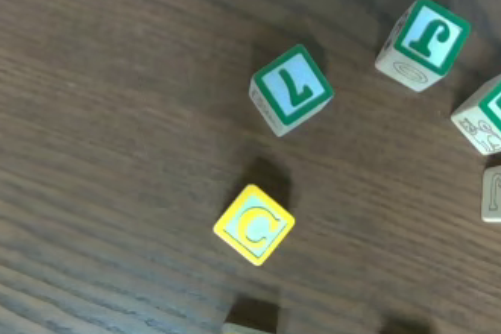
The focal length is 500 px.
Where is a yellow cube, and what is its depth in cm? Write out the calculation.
Position in the image: (254, 225)
Opposite edges: (235, 248), (274, 201)
Size in the image = √((274 - 235)² + (248 - 201)²) = 61 px
True size ≈ 2.9 cm
Distance = focal length · true size / size in the image = 500 · 2.9 / 61 = 23.8 cm
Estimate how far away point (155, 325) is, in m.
0.27
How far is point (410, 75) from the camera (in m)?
0.26
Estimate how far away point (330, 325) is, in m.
0.27
